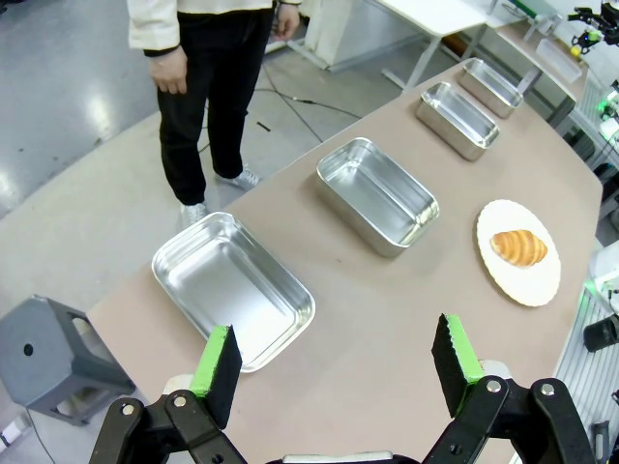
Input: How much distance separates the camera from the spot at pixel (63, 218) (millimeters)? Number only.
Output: 1339
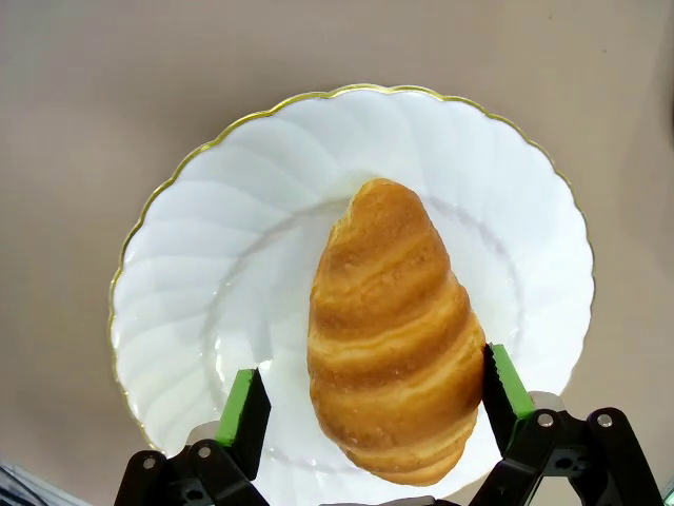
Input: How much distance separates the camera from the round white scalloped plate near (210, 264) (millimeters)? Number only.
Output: 139
